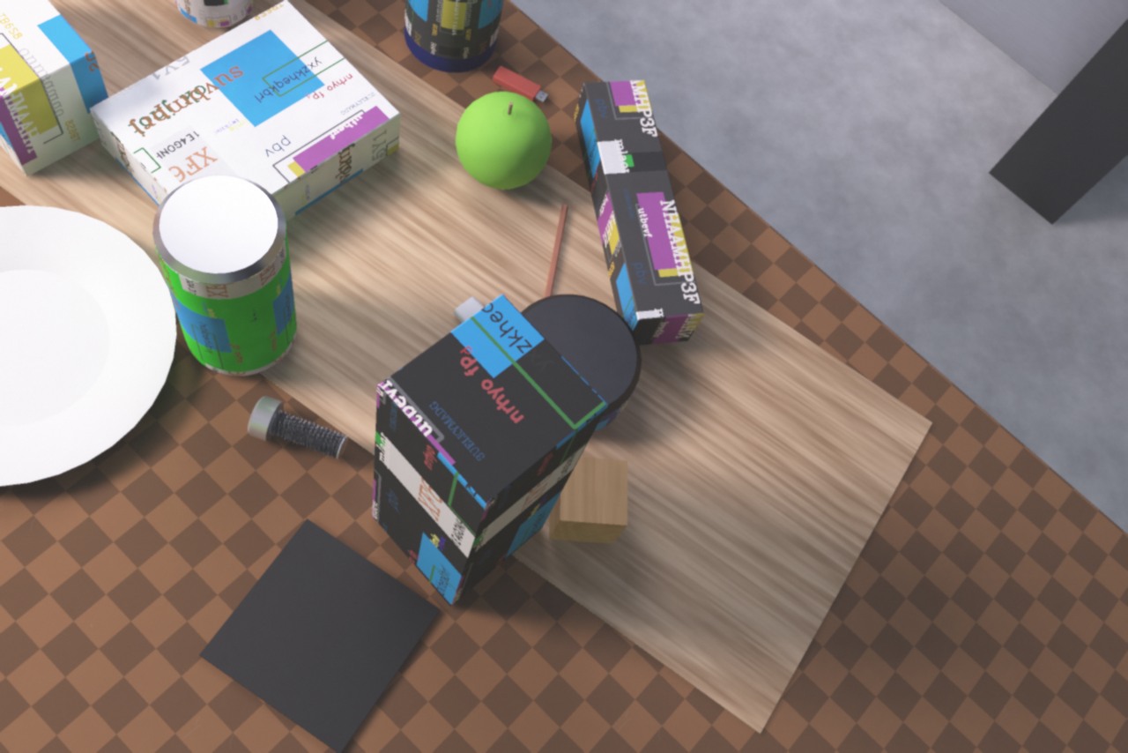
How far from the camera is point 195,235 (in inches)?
21.76

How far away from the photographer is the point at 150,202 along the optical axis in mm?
692

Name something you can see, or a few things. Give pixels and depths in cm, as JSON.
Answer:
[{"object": "bolt", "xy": [293, 428], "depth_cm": 63.0}, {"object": "box", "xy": [477, 445], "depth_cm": 45.8}]

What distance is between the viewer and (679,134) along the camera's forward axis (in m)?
1.680

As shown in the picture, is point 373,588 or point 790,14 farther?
point 790,14

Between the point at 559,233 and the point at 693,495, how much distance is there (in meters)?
0.197

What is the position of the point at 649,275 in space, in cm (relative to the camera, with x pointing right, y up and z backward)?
(5.4, 6.4, -68.7)

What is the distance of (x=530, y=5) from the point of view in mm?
1735

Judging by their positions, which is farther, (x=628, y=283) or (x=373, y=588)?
(x=628, y=283)

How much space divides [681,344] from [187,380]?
1.018ft

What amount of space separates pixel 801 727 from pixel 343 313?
371 mm

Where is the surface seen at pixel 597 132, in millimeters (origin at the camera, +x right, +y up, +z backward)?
(22, 162, -726)

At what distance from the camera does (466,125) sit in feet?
2.300

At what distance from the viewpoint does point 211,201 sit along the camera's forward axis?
0.562m

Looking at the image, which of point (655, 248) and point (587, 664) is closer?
point (587, 664)

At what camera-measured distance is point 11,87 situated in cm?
62.4

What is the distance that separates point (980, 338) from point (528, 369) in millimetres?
1310

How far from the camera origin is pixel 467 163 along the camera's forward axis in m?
0.710
